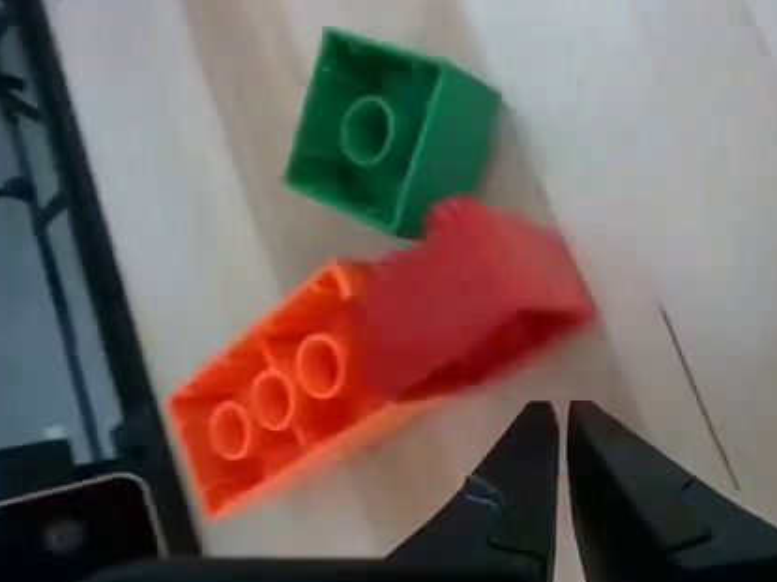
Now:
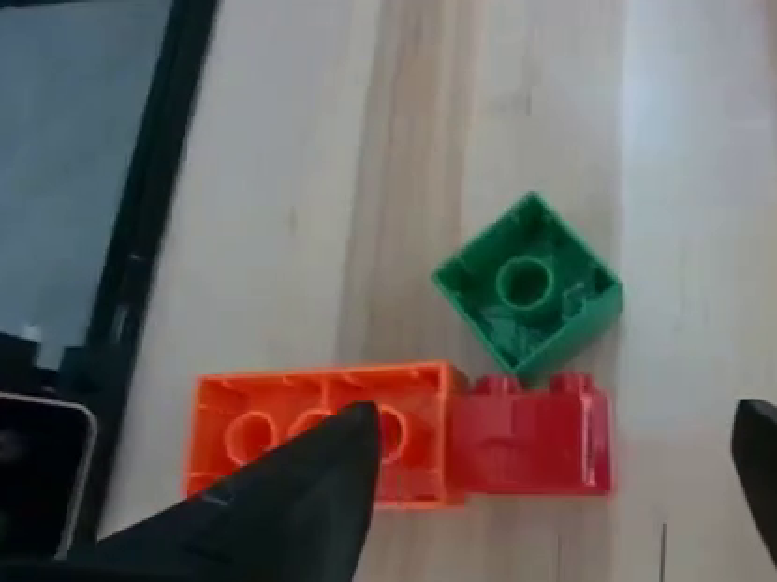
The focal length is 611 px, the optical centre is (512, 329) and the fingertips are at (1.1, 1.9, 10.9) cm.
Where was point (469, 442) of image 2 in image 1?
[389, 327]
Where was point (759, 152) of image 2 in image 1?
out of view
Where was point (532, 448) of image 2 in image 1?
[444, 298]
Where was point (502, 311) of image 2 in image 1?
[370, 176]
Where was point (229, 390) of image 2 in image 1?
[198, 397]
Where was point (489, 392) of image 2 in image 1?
[391, 266]
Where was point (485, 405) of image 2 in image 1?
[390, 281]
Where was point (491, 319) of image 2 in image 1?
[377, 191]
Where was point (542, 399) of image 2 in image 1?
[434, 244]
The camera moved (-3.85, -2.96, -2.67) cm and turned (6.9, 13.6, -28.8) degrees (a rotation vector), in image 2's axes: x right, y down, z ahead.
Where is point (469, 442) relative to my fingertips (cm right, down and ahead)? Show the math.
Same point in image 1: (389, 327)
Lens distortion: small
Corrected for the turn = (389, 327) rotated by (-6.9, -13.6, 28.8) degrees = (233, 299)
Disparity in x = 233 - 469 = -236 px
Pixels from centre = 233 - 512 = -279 px
Depth = (focal length · move right - pixels from centre · move ahead) / disparity = (611 · (-3.85) - (-279) · (-2.67)) / (-236) = (-2352.35 - 744.93) / (-236) = -3097.28 / (-236) = 13.1 cm
Right of the camera = (x - centre x) · depth / focal length = (469 - 512) · 13.1 / 611 = -0.9 cm
Down from the camera = (y - centre y) · depth / focal length = (442 - 329) · 13.1 / 611 = 2.4 cm
From the fingertips = (right, down, depth) - fingertips = (-0.9, 2.4, 13.1) - (1.1, 1.9, 10.9) = (-2.0, 0.5, 2.2) cm
Between the fingers? no
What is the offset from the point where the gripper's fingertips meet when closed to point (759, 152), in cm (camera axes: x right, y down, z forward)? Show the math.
Same point in image 1: out of view, so can't triangulate
Depth ≈ 16.1 cm
Right of the camera = (x - centre x) · depth / focal length = (759 - 512) · 16.1 / 611 = 6.5 cm
Down from the camera = (y - centre y) · depth / focal length = (152 - 329) · 16.1 / 611 = -4.7 cm
From the fingertips = (right, down, depth) - fingertips = (6.5, -4.7, 16.1) - (1.1, 1.9, 10.9) = (5.4, -6.6, 5.2) cm
Between the fingers? no
